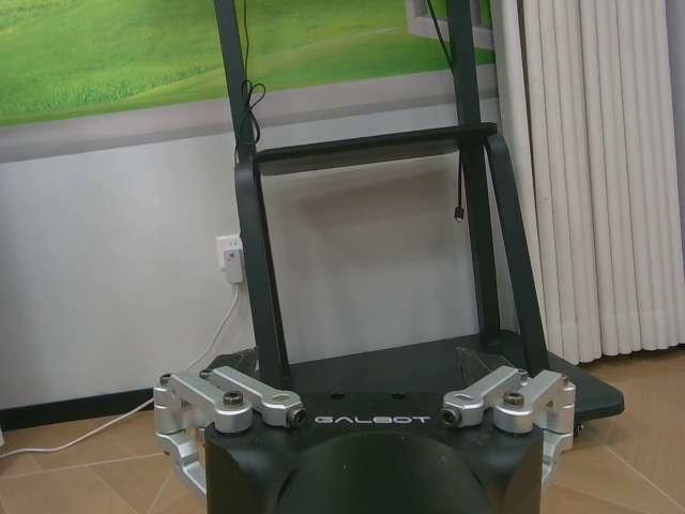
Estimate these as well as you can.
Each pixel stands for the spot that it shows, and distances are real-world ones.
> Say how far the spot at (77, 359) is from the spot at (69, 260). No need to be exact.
262 mm.
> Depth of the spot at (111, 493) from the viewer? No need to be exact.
777 mm.
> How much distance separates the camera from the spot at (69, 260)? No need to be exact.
1064 mm.
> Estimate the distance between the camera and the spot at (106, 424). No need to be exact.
1044 mm.
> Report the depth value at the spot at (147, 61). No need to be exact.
1018 mm.
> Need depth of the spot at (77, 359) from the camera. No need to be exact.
1094 mm.
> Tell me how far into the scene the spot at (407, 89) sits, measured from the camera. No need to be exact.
1060 mm.
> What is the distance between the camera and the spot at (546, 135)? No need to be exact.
941 mm.
